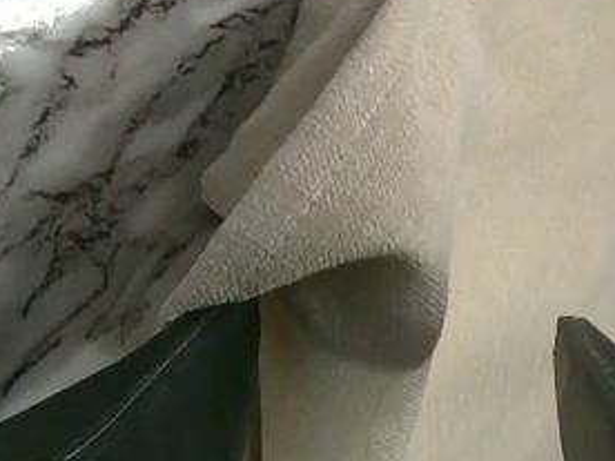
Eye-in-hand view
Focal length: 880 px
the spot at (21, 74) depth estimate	133 millimeters.
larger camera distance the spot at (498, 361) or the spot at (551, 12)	The spot at (498, 361).
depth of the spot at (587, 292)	316 millimeters.
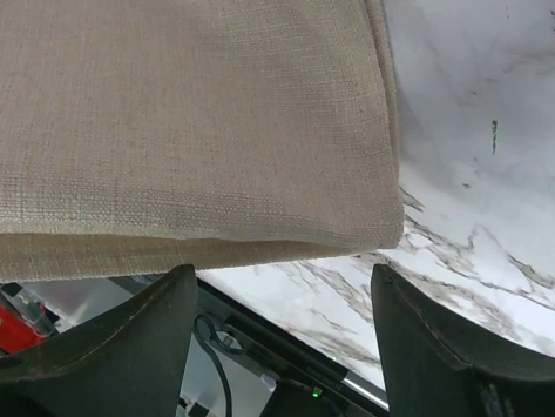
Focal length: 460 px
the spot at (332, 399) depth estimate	390 millimeters.
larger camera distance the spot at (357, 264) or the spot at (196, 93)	The spot at (357, 264).
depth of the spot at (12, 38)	120 millimeters.
